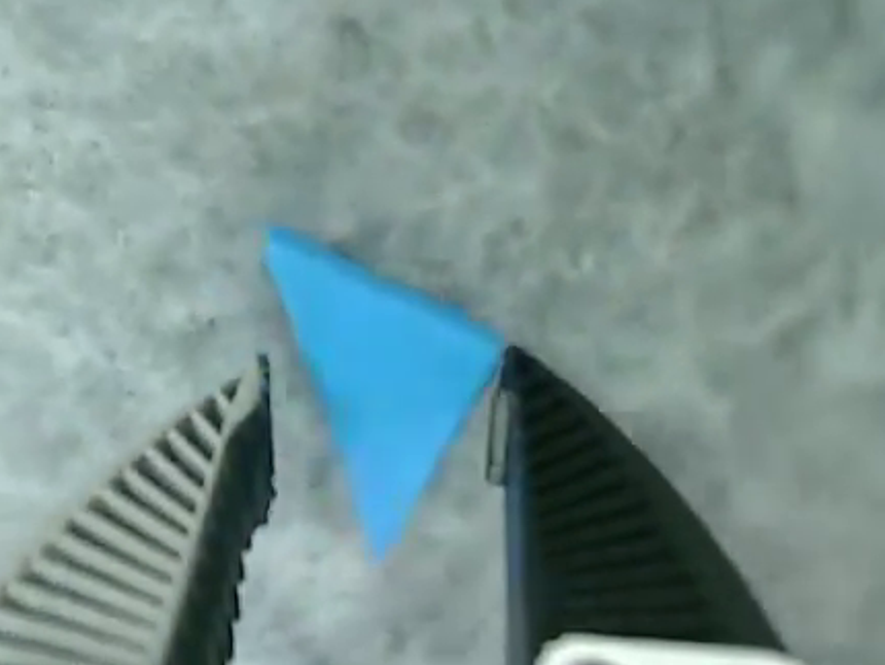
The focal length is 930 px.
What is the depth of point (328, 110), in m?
0.109
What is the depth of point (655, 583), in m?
0.087
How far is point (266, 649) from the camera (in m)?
0.136
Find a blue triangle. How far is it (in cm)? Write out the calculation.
Location: (379, 353)
Edge pixels: (320, 395), (496, 331)
Size in the image = sqrt((496 - 320)^2 + (395 - 331)^2) = 187 px
True size: about 2.4 cm
Depth = focal length * true size / size in the image = 930 * 2.4 / 187 = 11.9 cm
